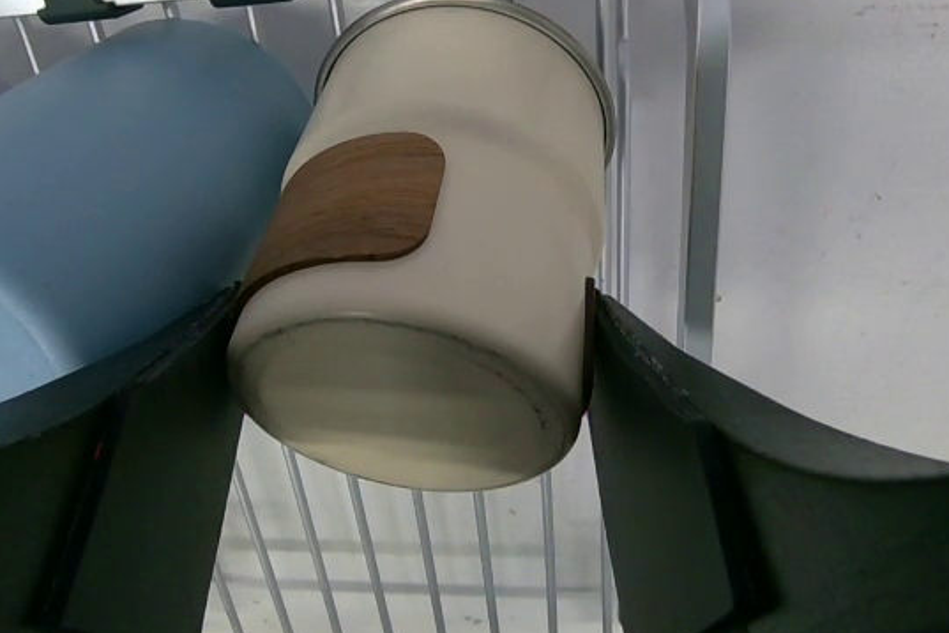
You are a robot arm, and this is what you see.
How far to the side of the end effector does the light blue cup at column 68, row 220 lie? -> left: 5.9 centimeters
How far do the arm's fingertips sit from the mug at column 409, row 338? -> 4.5 centimeters
